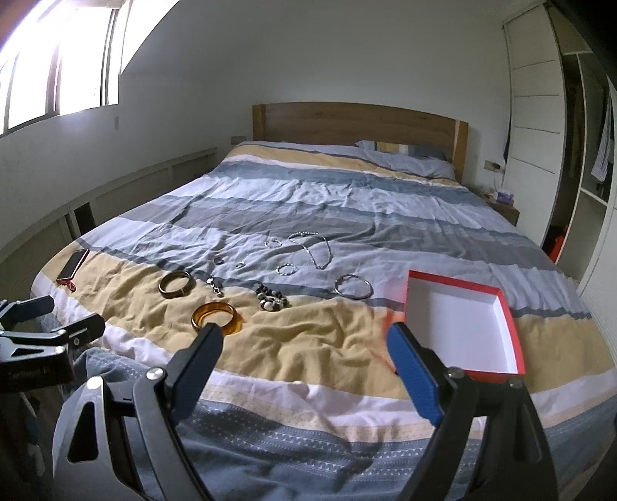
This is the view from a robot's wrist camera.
(1) 800 millimetres — is the point at x=152, y=236 closer than that to the camera? Write 1 for yes and 0 for no.
Solution: 1
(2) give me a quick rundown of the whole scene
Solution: A bedroom with a large bed covered in striped grey, white and tan bedding, with a window on the left and an open wardrobe on the right. Several bracelets, a necklace and other small jewelry pieces are spread on the bed, next to a white tray with a red rim. Black robot gripper parts show along the bottom and left edges.
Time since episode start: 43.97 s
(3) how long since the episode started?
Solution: It's been 43.97 s since the episode started.
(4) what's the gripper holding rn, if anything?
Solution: Nothing, looks empty
